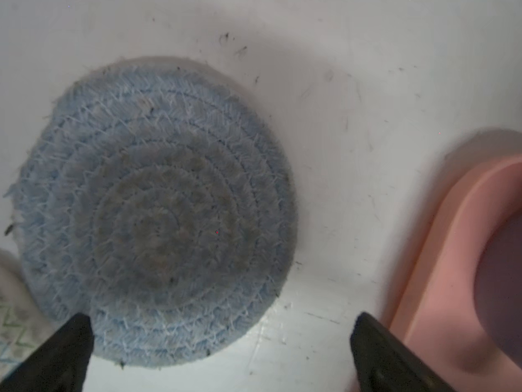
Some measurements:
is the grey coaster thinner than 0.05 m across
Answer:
Nope
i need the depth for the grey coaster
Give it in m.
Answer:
0.102
